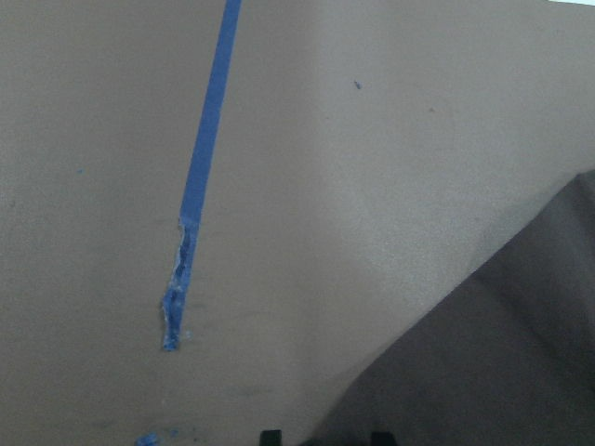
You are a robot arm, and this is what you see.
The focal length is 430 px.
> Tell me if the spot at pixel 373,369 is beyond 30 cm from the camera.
No
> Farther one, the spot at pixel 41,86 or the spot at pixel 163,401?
The spot at pixel 41,86
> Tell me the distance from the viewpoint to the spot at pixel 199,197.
20.4 cm
